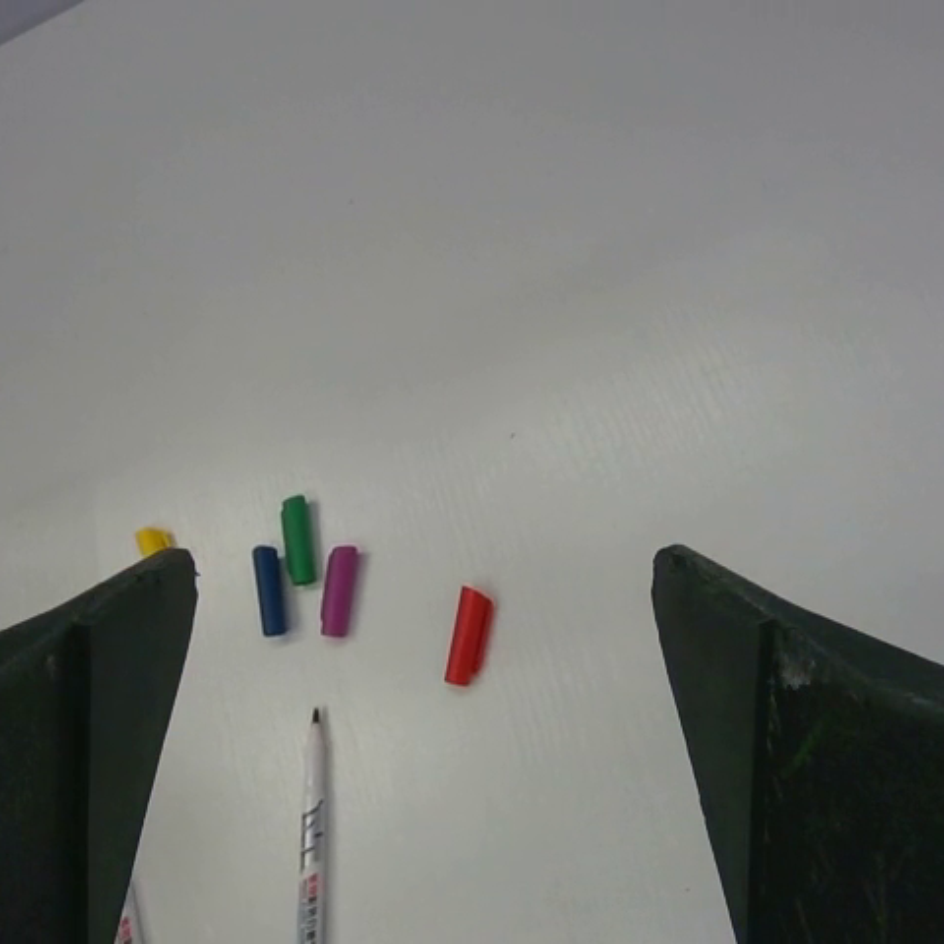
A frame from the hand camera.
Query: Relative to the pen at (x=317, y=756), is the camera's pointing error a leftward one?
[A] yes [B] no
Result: [B]
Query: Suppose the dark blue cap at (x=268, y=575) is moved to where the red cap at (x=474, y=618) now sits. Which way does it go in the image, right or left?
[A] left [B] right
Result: [B]
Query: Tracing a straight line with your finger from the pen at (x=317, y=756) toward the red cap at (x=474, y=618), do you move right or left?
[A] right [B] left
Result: [A]
